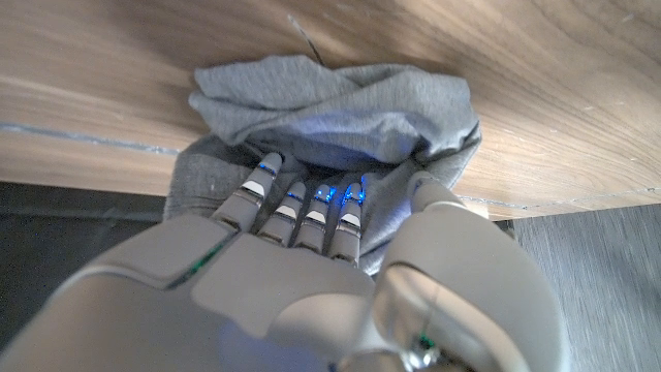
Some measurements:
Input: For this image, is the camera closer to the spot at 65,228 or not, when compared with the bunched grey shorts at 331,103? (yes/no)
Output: No.
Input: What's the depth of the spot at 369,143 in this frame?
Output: Looks like 12.5 centimetres.
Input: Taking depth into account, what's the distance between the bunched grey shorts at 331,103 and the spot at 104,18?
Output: About 11.3 centimetres.
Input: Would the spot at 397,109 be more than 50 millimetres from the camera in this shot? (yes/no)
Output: Yes.
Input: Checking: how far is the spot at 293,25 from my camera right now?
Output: Looks like 11.2 centimetres.
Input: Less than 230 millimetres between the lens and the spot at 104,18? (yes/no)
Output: Yes.
